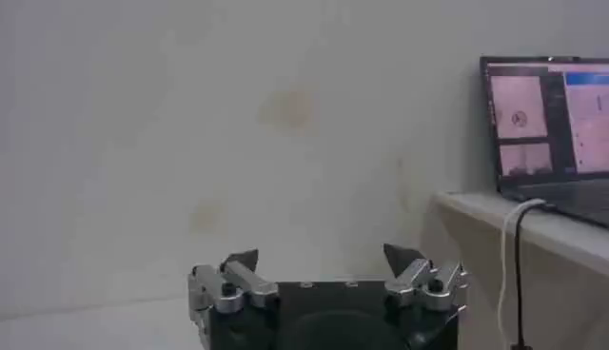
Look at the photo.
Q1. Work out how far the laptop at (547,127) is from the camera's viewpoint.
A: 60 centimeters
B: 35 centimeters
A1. A: 60 centimeters

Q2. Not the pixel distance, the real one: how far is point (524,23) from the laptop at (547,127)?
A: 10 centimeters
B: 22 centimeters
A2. B: 22 centimeters

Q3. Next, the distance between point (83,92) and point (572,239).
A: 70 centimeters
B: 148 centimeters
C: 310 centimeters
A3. A: 70 centimeters

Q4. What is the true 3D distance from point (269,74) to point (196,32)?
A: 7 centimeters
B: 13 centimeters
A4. B: 13 centimeters

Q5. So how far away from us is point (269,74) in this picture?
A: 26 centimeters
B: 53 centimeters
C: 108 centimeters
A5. B: 53 centimeters

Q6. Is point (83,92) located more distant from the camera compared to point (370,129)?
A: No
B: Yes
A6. A: No

